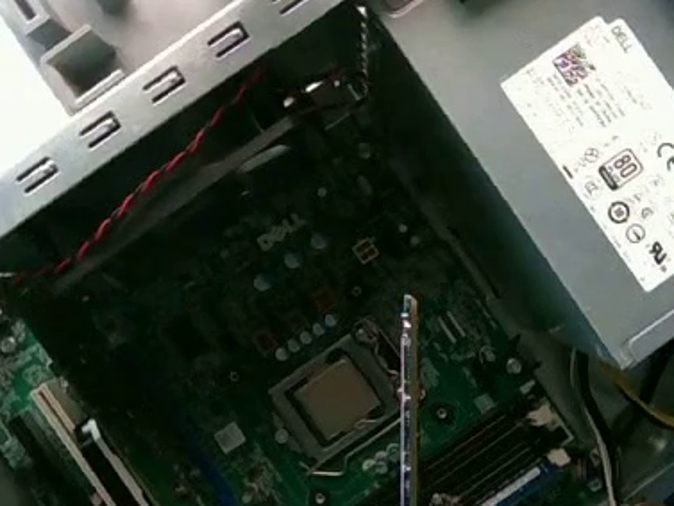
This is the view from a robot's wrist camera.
Operator: Using depth, how far is the spot at (572, 340) from the spot at (18, 476)?
Robot: 28.0cm
Operator: Compute the norm of the vector from the spot at (390, 294) to the spot at (185, 333).
Robot: 10.5cm
Operator: Farther one, the spot at (18, 476) or the spot at (665, 59)?
Robot: The spot at (18, 476)
Operator: Checking: how far is the spot at (630, 120) from the spot at (665, 59)?
Robot: 2.2cm
Operator: What's the depth to the spot at (390, 294)?
Robot: 35.5cm
